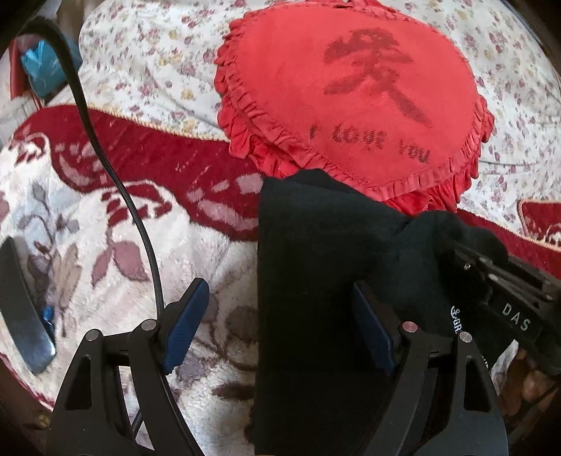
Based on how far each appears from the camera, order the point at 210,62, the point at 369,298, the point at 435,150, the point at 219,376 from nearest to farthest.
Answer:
the point at 369,298 < the point at 219,376 < the point at 435,150 < the point at 210,62

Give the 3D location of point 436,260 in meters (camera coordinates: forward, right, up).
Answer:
(0.120, 0.111, -0.022)

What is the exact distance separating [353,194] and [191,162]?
190mm

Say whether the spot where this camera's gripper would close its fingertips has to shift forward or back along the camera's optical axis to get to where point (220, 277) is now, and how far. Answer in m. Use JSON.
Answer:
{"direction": "forward", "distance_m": 0.022}

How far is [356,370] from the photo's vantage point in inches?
3.30

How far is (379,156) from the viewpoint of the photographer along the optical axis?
18.6cm

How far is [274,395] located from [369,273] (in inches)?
3.27

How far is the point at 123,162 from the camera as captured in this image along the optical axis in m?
0.228

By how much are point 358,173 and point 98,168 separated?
328mm

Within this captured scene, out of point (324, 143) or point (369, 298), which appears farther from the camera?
point (324, 143)

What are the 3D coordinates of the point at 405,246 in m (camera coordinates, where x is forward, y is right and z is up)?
(0.122, 0.082, -0.011)

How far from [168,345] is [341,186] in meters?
0.152

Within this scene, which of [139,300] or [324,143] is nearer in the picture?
[139,300]

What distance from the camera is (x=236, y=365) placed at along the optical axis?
0.121m

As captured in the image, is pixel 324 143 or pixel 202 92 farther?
pixel 202 92

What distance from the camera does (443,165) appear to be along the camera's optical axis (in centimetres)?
18.8

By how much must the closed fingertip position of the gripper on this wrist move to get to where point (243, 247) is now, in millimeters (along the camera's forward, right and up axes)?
(36, -26, 20)

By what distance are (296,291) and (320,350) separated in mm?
33

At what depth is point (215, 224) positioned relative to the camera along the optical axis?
17.4cm

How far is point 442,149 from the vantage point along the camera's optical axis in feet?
0.591

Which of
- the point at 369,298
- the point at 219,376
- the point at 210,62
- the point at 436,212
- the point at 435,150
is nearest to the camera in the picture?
the point at 369,298

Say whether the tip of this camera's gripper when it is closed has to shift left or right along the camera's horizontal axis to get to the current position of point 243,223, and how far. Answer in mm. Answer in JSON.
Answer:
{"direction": "left", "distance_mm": 29}

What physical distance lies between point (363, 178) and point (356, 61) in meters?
0.128

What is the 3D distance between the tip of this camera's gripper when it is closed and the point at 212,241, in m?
0.068

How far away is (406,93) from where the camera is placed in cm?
16.3

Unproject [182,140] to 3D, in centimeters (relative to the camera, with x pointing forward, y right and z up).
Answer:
(25.8, -13.2, 12.2)

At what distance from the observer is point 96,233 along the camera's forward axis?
0.176m
